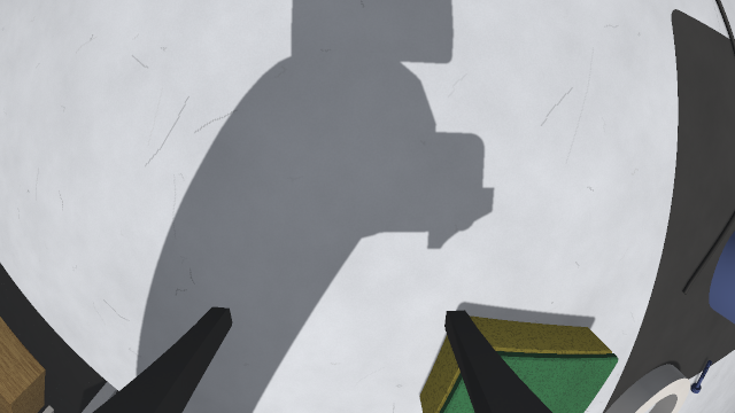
Question: In gripper coordinates, how is the bolt located at <695, 384> offset from the fingertips? [centimeters] Roughly is fine.
Answer: right by 39 centimeters / down by 18 centimeters / forward by 5 centimeters

Question: what depth is the sponge located at <536, 359> at
[centimeters] Roughly is fine.
Answer: ~13 centimeters

Question: Measure the sideways offset of the point at <691, 226> from the jaws. [centimeters] Roughly is fine.
Answer: right by 25 centimeters

Question: aligned with the point at <210, 242> within 5 centimeters?
Answer: no

Question: Is the point at <43, 133> less than 50 centimeters away from the gripper tips or not?
Answer: yes

Question: In order to align with the sponge located at <536, 359>, should the arm translate left or right?
Answer: right

